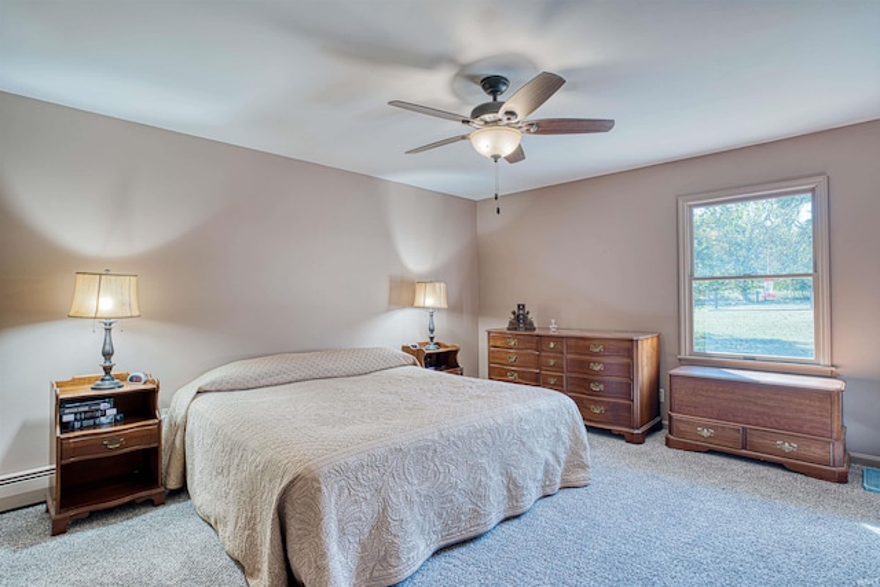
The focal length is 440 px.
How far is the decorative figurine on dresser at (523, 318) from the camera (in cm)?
466.8
